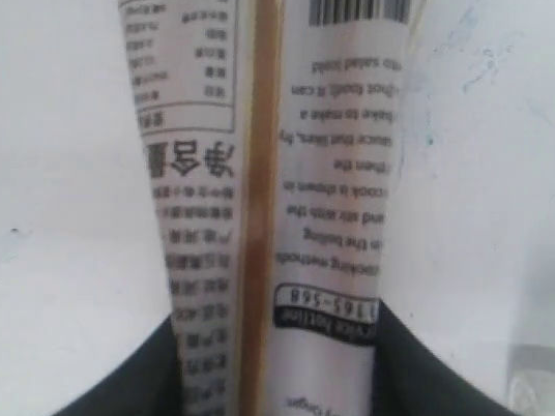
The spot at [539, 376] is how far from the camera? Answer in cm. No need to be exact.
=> 15cm.
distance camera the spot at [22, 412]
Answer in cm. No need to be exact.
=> 17cm.
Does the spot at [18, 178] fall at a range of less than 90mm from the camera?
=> No.
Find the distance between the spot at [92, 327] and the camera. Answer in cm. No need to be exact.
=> 17cm.
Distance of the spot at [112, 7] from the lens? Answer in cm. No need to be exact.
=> 16cm.
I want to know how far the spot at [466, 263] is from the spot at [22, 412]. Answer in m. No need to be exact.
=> 0.15m.
